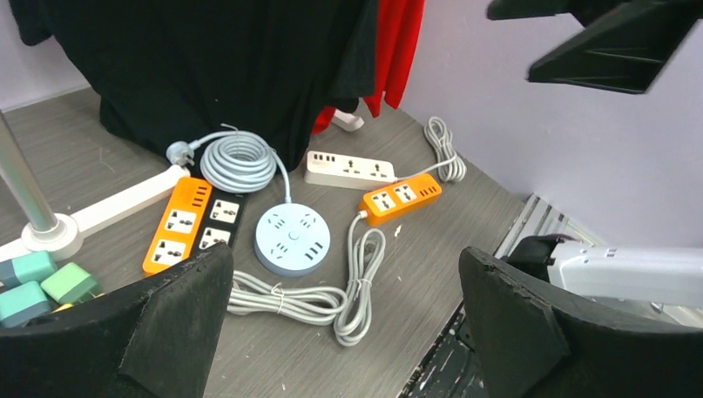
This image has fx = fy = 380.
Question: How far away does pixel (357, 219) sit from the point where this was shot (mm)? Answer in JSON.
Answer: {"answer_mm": 620}

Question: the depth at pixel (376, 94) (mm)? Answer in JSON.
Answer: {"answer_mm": 639}

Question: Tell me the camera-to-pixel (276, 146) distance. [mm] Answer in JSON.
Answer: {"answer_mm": 599}

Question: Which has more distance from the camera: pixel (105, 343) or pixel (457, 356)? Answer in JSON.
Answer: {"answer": "pixel (457, 356)"}

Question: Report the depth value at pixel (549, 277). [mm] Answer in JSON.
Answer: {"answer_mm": 473}

